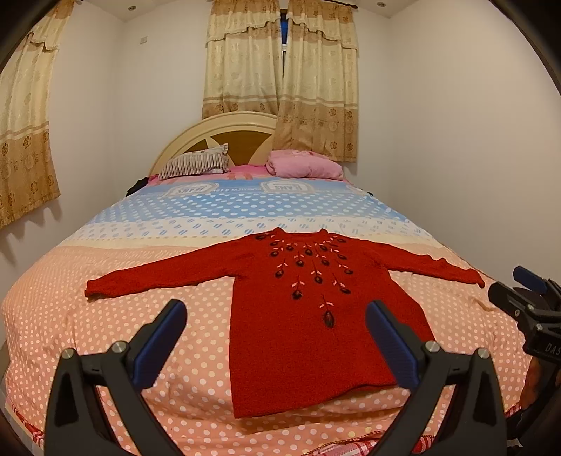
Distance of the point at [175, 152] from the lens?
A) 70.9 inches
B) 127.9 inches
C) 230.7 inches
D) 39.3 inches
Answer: A) 70.9 inches
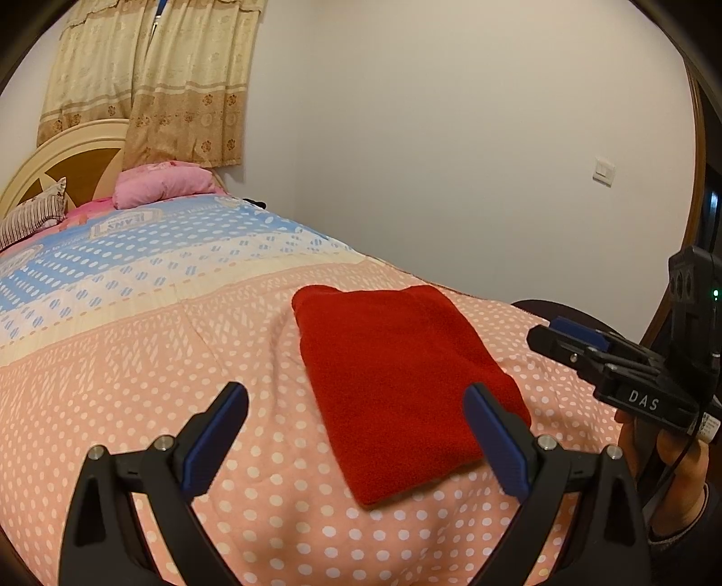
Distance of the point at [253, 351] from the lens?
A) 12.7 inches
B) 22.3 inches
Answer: A) 12.7 inches
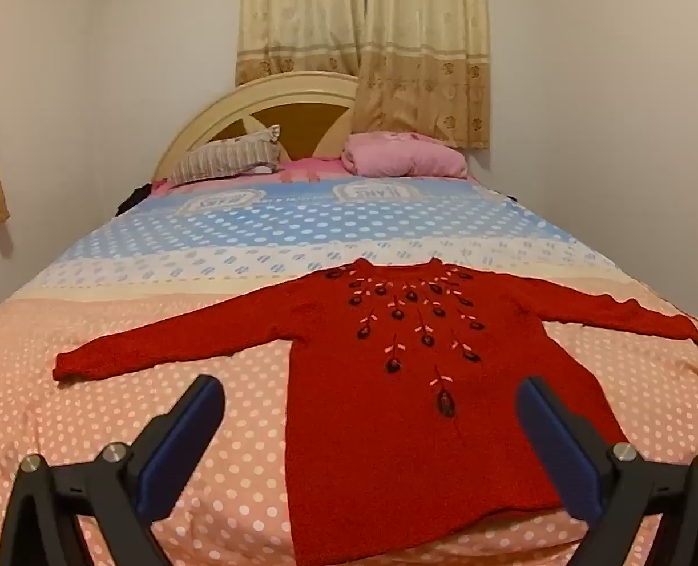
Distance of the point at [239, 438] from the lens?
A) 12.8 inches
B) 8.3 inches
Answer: A) 12.8 inches
